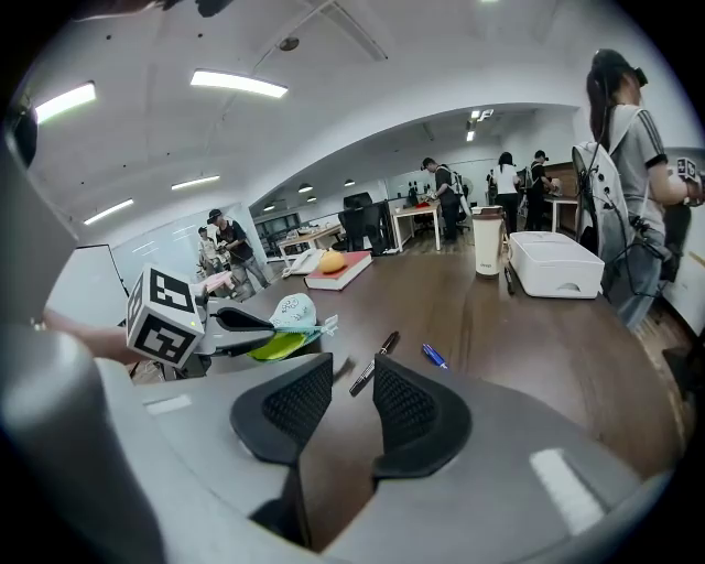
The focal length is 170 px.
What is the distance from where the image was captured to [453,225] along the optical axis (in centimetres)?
286.7

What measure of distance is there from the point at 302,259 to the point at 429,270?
24.96 inches

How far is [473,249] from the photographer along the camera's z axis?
232.3 cm

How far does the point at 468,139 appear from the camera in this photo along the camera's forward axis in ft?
11.817

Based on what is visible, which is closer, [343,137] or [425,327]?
[425,327]

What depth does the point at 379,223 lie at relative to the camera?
205.0 centimetres

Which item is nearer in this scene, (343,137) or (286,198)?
(343,137)

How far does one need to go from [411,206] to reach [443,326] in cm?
374.6

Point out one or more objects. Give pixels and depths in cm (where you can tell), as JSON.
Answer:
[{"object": "cup", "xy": [489, 256], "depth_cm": 35.6}, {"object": "white box", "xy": [555, 262]}]

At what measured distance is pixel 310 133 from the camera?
262.2 cm

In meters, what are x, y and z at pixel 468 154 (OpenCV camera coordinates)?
(3.622, -3.766, 3.850)

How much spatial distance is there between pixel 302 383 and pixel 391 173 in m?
6.523

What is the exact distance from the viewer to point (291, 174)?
329.1 centimetres

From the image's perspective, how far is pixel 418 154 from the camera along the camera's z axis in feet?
15.207

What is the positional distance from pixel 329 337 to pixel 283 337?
11.1cm

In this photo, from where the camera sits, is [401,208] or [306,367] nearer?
[306,367]

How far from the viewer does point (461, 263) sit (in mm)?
507

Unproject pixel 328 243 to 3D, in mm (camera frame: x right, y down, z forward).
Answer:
(-477, -622, 3233)
